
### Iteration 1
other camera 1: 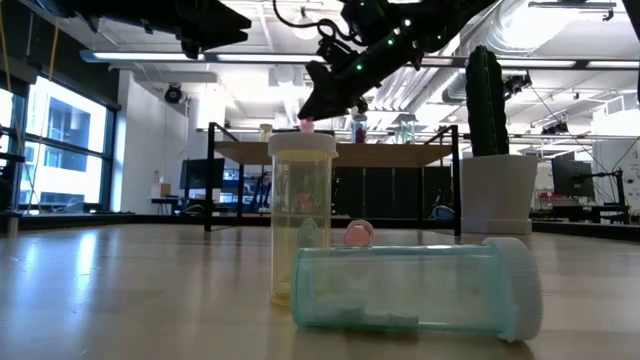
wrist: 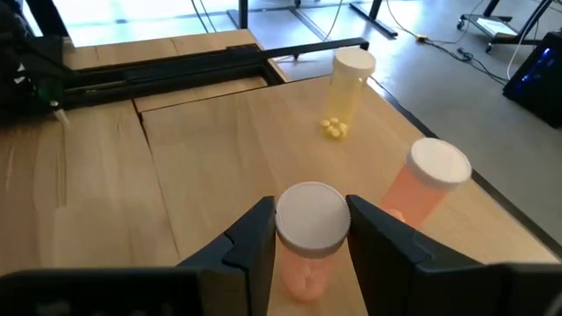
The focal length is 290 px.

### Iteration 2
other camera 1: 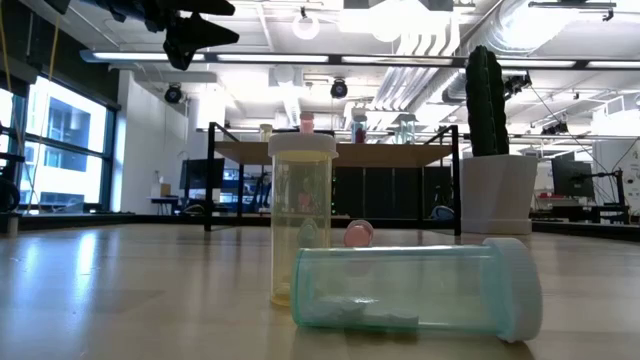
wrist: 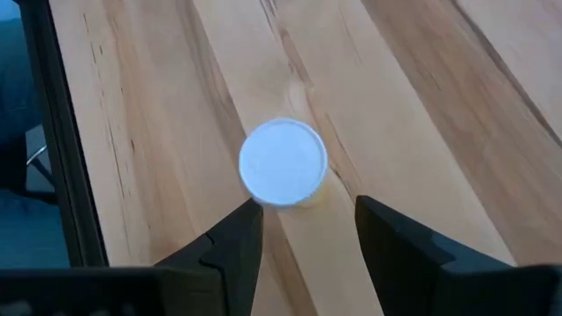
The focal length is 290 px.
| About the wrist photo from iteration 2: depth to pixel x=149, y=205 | 16.1 centimeters |
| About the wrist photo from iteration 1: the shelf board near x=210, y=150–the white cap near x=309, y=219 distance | 11.9 centimeters |
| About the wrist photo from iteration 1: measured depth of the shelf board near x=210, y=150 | 19.5 centimeters |
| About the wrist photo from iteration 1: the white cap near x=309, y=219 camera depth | 9.3 centimeters |
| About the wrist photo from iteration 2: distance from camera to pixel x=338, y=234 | 13.9 centimeters |
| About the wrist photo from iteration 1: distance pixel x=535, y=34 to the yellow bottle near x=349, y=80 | 362.9 centimeters |
